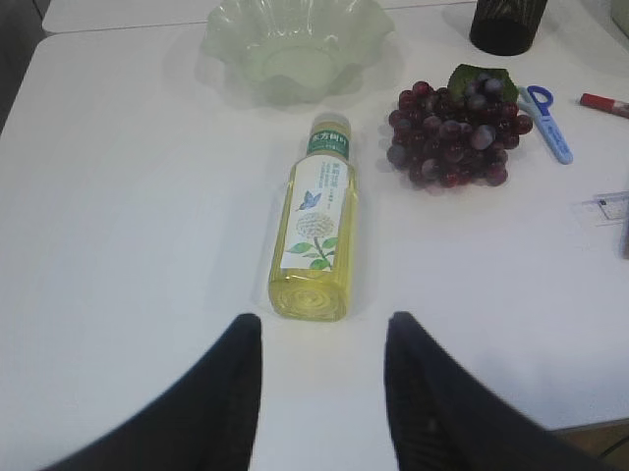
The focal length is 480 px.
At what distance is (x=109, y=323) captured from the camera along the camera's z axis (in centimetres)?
38.9

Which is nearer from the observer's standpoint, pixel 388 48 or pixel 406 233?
pixel 406 233

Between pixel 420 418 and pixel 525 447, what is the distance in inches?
1.00

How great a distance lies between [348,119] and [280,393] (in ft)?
1.015

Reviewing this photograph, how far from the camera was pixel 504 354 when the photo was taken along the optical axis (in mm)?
370

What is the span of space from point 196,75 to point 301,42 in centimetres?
14.1

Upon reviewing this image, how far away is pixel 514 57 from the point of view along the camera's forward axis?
1.989ft

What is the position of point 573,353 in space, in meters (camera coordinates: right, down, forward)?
(0.196, 0.102, 0.370)

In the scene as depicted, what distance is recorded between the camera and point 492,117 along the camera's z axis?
454 mm

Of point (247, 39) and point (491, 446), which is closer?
point (491, 446)

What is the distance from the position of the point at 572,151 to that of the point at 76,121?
1.746 feet

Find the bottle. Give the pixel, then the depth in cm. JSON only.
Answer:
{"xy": [317, 220], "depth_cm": 37.1}

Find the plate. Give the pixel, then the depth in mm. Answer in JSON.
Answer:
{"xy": [295, 49], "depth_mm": 618}

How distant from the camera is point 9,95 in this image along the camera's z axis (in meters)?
0.627

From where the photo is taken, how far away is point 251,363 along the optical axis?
100 mm

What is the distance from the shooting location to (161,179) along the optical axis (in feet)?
1.591

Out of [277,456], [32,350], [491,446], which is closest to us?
[491,446]

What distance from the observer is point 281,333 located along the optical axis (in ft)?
1.252

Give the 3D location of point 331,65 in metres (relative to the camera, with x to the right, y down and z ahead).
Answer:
(0.021, -0.191, 0.598)
